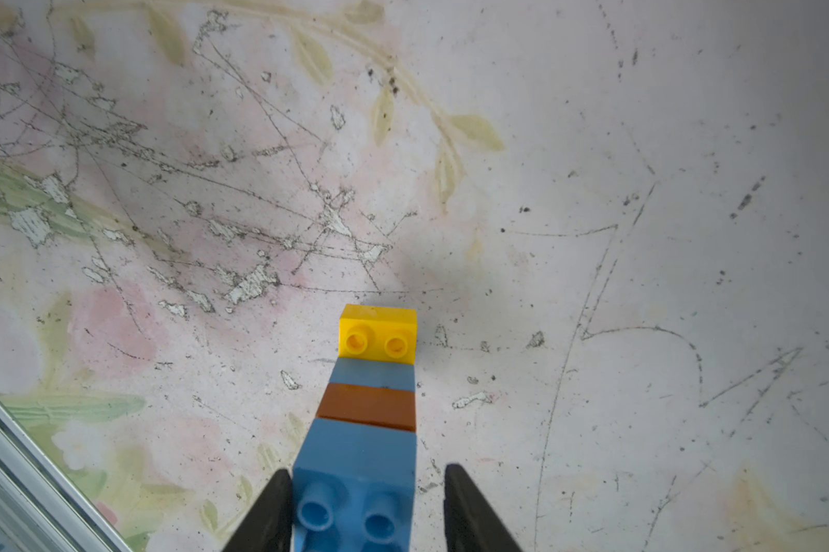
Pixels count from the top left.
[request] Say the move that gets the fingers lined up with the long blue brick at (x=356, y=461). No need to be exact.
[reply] 0 centimetres left, then 1 centimetre up
